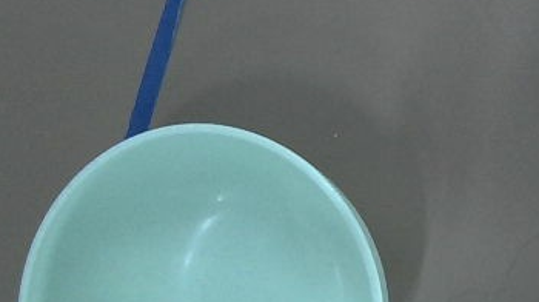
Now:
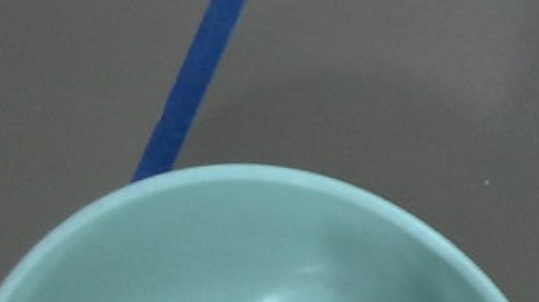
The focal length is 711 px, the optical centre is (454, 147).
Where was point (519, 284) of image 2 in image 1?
[363, 196]
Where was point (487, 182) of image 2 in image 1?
[335, 134]
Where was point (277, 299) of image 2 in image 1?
[210, 226]
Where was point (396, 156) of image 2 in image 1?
[278, 127]
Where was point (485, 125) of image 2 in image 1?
[330, 99]
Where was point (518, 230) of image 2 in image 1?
[358, 161]
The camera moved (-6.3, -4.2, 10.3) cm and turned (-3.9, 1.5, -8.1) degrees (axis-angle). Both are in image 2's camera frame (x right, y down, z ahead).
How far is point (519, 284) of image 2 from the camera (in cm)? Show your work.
In image 1: (363, 196)
Lens distortion: small
With the camera's turn undone = (363, 196) rotated by (3.9, -1.5, 8.1) degrees = (342, 133)
Disparity in x = 342 - 519 = -177 px
Pixels from centre = 342 - 454 = -112 px
Depth = (focal length * move right - pixels from centre * move ahead) / disparity = (711 * (-6.3) - (-112) * 10.3) / (-177) = (-4479.3 - (-1153.6)) / (-177) = -3325.7 / (-177) = 18.8 cm
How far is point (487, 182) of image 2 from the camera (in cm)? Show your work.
In image 1: (335, 134)
Lens distortion: small
With the camera's turn undone = (335, 134) rotated by (3.9, -1.5, 8.1) degrees = (322, 67)
Disparity in x = 322 - 487 = -165 px
Pixels from centre = 322 - 454 = -132 px
Depth = (focal length * move right - pixels from centre * move ahead) / disparity = (711 * (-6.3) - (-132) * 10.3) / (-165) = (-4479.3 - (-1359.6)) / (-165) = -3119.7 / (-165) = 18.9 cm
